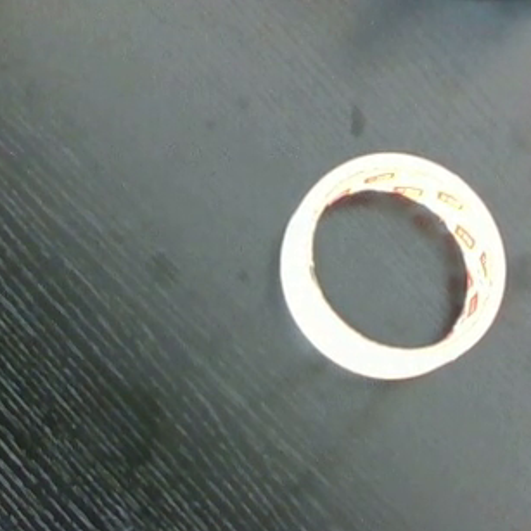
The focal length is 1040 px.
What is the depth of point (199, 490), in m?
0.43
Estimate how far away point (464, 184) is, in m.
0.46
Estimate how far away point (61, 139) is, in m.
0.45
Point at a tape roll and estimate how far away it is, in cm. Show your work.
Pixel: (407, 175)
Edge pixels: (341, 165), (442, 366)
Size in pixels = sqrt((442 - 341)^2 + (366 - 165)^2) = 225 px
True size: about 9.6 cm
Distance from the camera = focal length * true size / size in pixels = 1040 * 9.6 / 225 = 44.4 cm
